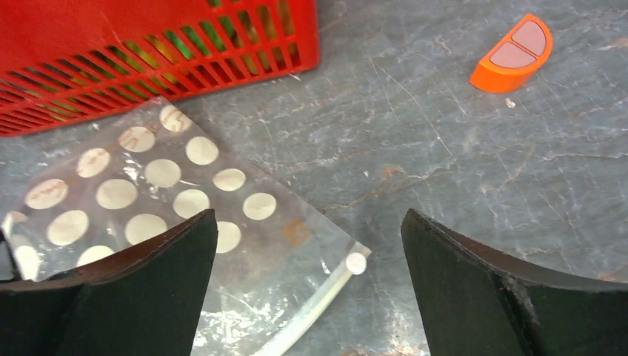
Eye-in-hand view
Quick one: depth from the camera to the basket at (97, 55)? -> Approximately 25.7 cm
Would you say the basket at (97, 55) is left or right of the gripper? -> Left
